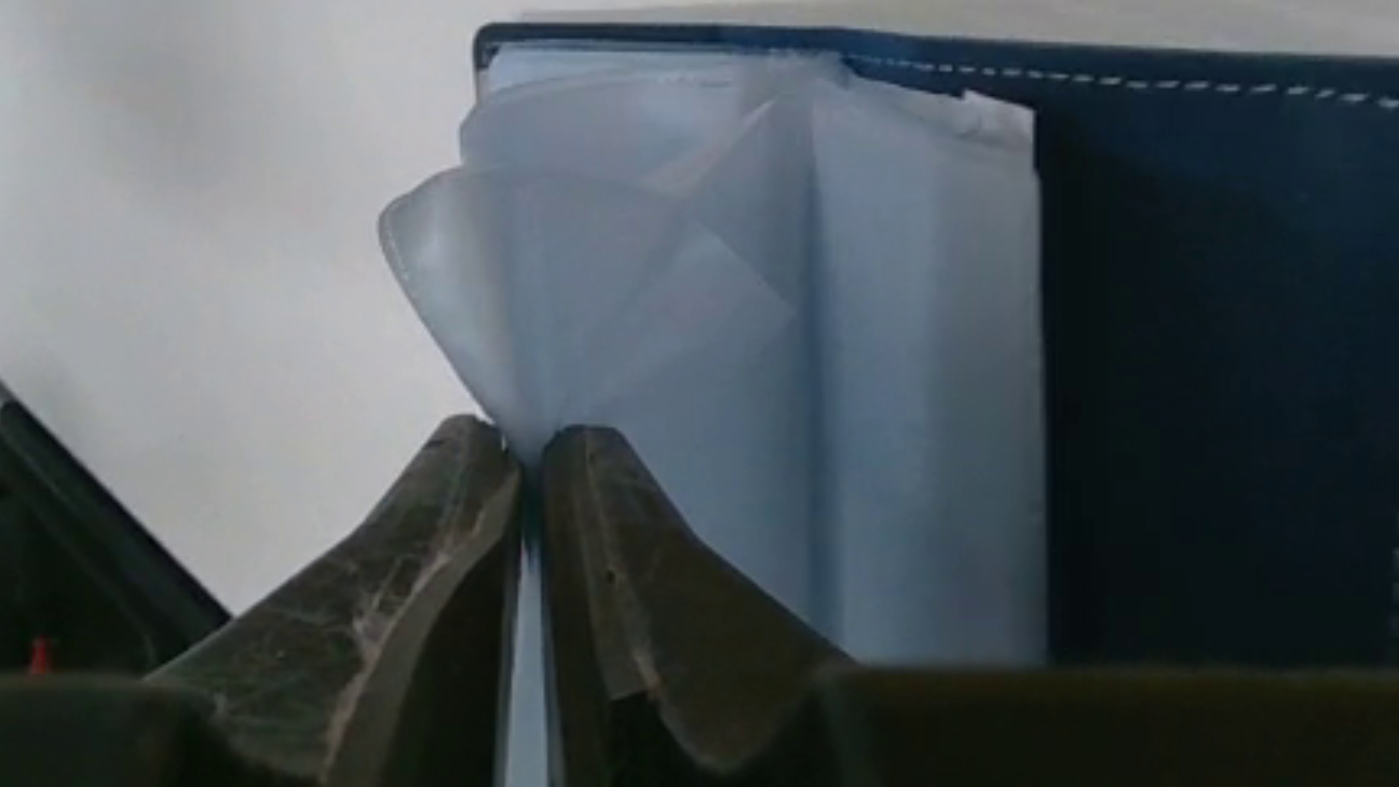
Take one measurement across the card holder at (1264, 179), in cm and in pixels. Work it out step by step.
True span ≈ 6.8 cm
Edge pixels: (1050, 643), (1083, 48)
Span in pixels = √((1083 - 1050)² + (643 - 48)²) = 596 px
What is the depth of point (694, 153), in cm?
15.9
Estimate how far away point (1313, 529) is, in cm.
13.7
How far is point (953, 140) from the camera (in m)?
0.148
